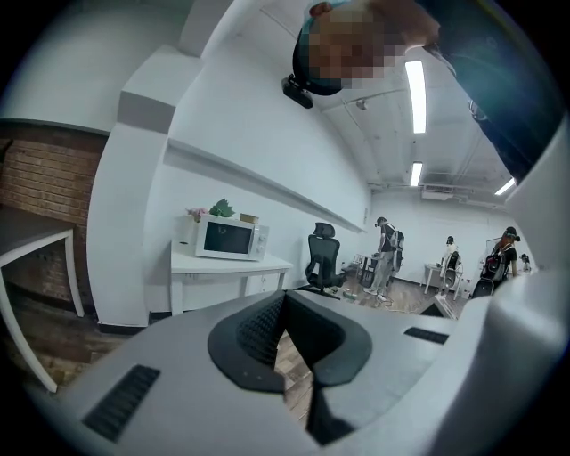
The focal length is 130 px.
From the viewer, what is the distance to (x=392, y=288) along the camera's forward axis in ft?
9.114

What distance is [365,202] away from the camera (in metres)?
3.867

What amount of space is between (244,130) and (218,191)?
60.7 centimetres

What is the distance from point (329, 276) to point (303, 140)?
183.8 centimetres

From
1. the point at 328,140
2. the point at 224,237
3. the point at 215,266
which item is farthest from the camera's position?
the point at 328,140

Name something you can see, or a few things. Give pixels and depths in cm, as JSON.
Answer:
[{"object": "microwave", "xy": [231, 238], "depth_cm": 77.5}]

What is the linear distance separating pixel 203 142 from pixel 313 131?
1577 millimetres

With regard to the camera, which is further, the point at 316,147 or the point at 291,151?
the point at 316,147

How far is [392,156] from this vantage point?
2547mm

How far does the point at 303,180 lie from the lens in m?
1.660

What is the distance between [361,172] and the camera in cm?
335.5

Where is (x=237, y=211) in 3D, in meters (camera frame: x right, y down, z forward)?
(-0.452, -0.149, 1.269)

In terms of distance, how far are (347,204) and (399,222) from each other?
2.662 m

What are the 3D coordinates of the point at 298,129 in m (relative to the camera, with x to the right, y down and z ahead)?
(0.195, -1.246, 1.494)

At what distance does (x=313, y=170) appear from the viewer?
180.1cm

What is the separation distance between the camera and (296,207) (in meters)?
1.849

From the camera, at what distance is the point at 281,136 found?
1.330m

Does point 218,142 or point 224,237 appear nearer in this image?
point 224,237
